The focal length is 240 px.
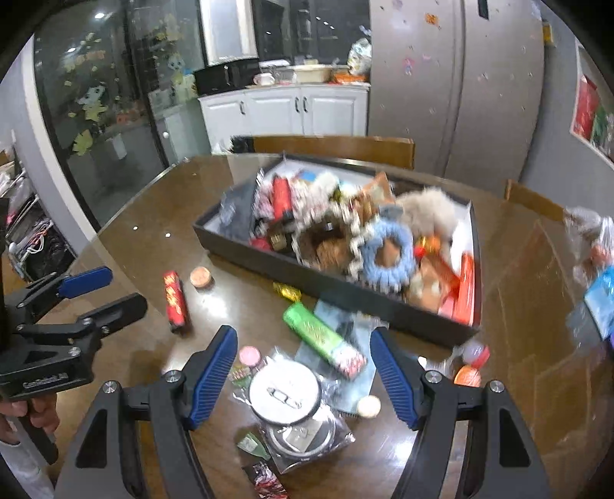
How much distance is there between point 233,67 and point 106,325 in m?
1.88

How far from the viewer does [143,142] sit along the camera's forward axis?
1.36 metres

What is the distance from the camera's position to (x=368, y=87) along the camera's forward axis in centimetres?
114.5

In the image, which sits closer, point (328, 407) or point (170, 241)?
point (328, 407)

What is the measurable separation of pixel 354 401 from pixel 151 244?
13.48 inches

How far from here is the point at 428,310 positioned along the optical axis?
0.533 ft

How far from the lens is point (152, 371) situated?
7.23 inches

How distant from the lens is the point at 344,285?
0.632ft

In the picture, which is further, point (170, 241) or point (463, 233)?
point (170, 241)

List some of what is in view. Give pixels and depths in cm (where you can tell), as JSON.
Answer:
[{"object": "clear bag", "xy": [286, 391]}, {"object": "orange ball", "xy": [466, 376], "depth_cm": 14.5}, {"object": "blue scrunchie", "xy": [389, 256], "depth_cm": 20.1}, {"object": "pink cap", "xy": [249, 355], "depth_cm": 19.0}, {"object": "green tube", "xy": [322, 337], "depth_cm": 19.1}]

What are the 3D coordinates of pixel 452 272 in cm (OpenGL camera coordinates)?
(14.2, -0.7, -19.2)

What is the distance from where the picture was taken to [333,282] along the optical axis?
0.646 ft

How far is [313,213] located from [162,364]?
20.8 cm

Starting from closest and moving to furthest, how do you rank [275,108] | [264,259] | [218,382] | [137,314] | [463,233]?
[218,382] → [137,314] → [264,259] → [463,233] → [275,108]

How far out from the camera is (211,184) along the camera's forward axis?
0.41 meters

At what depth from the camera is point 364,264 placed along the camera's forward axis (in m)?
0.20

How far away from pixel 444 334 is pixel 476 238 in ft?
0.44

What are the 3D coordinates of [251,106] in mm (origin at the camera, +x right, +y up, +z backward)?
(-381, 1185, -1442)
